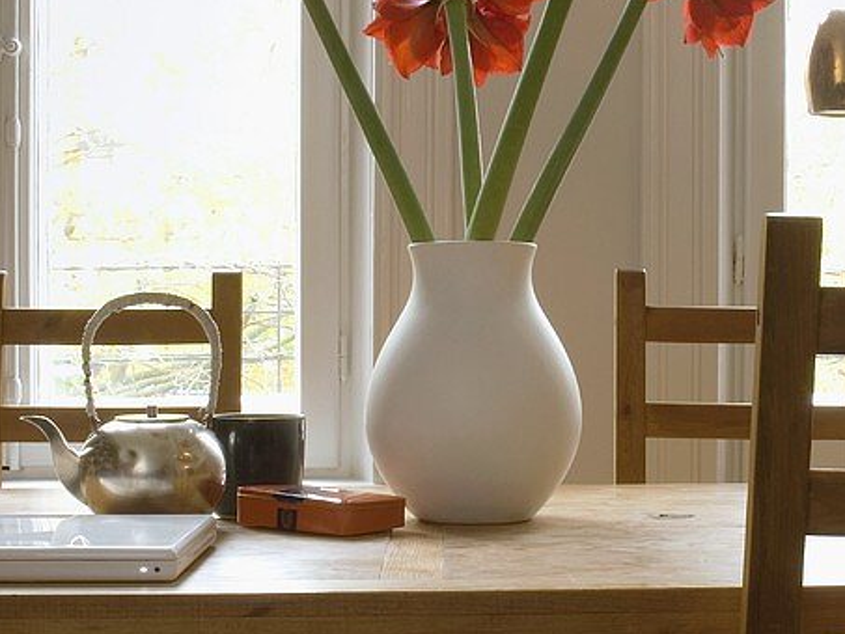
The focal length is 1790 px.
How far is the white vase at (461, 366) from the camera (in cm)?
171.0
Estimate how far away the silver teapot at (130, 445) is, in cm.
165.6
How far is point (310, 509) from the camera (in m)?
1.665
